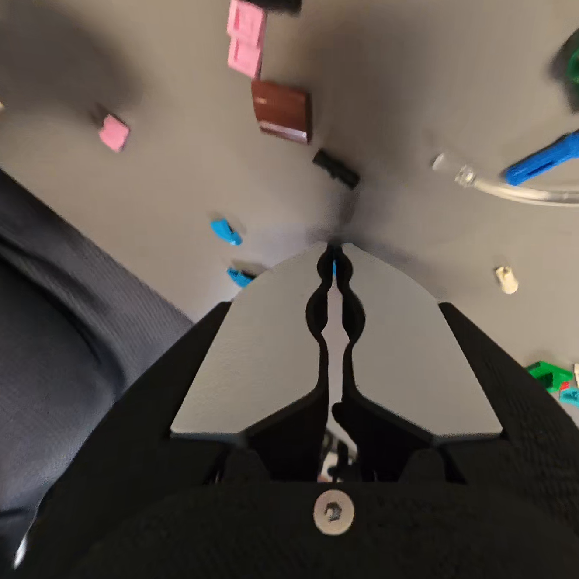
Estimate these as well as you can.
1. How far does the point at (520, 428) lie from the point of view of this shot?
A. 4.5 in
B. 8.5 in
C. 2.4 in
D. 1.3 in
C. 2.4 in
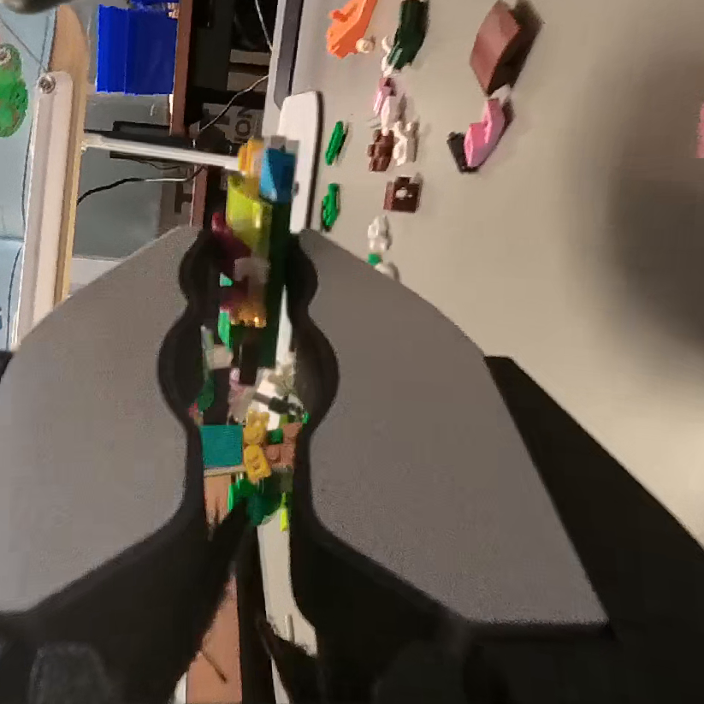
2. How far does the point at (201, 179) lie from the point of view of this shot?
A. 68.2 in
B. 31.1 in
A. 68.2 in
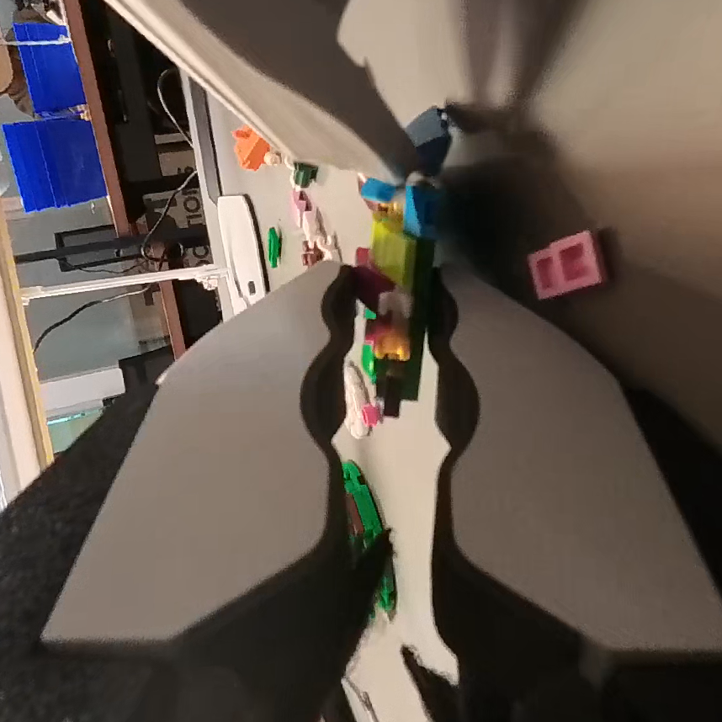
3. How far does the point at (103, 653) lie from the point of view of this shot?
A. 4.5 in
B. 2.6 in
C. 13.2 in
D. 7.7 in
B. 2.6 in
